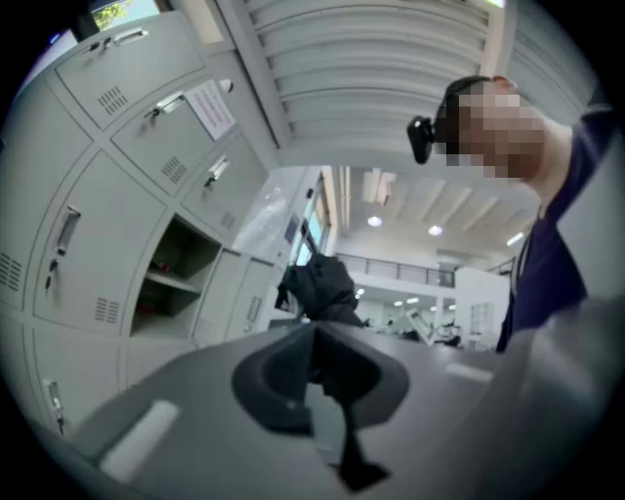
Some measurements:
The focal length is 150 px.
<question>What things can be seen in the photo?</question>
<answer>Lockers, keys, a paper notice, a person, a black gripper, ceiling lights and a railing.</answer>
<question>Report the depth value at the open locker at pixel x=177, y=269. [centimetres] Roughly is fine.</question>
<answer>65 centimeters</answer>
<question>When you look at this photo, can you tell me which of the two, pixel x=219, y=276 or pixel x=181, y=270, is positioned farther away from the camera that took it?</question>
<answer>Pixel x=181, y=270</answer>
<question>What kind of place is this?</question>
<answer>It is an indoor room with a high ceiling, a wall of metal lockers and a railed upper level.</answer>
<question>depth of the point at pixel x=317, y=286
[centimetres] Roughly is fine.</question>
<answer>20 centimeters</answer>
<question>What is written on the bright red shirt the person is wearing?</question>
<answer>The shirt is dark blue, not red, and no writing is visible on it.</answer>
